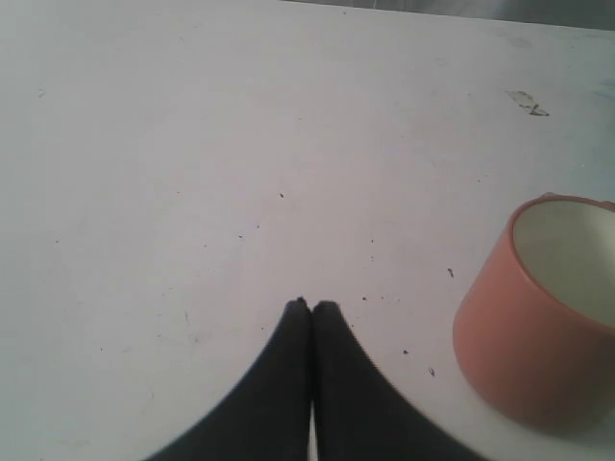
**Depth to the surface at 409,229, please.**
Estimated at 334mm.

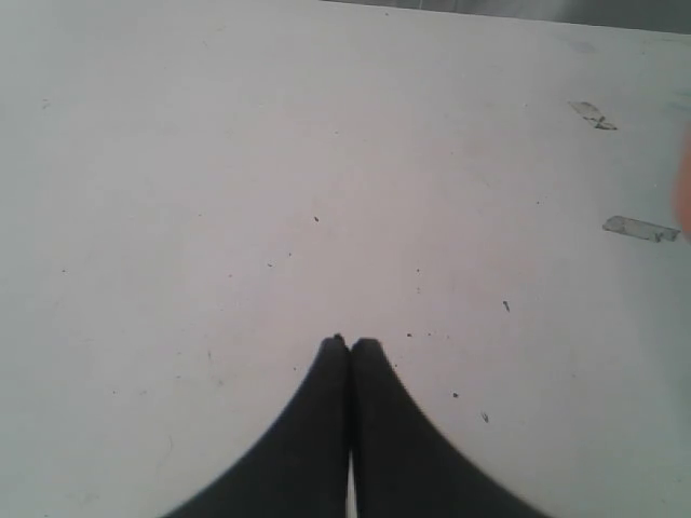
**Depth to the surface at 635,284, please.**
Estimated at 330mm.

